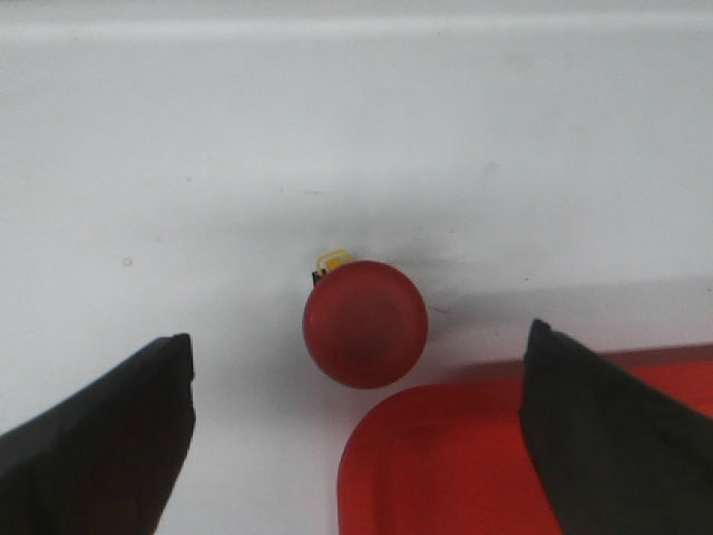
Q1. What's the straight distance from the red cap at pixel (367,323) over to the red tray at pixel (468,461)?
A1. 11.0 cm

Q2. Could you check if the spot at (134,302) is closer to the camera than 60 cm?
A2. yes

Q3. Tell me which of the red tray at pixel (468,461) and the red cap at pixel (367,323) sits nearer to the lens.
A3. the red cap

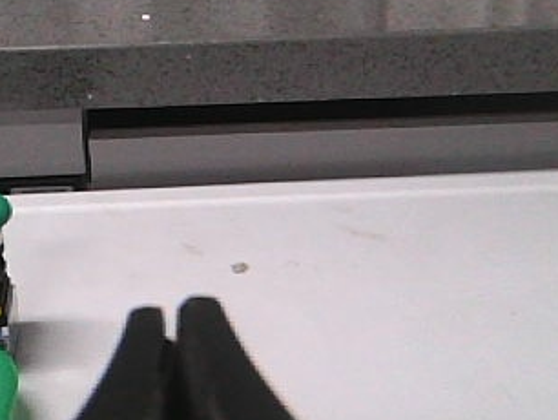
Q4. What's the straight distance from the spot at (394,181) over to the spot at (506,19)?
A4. 11.6 cm

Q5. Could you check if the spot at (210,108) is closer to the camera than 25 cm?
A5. no

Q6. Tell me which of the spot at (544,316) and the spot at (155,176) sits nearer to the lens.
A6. the spot at (544,316)

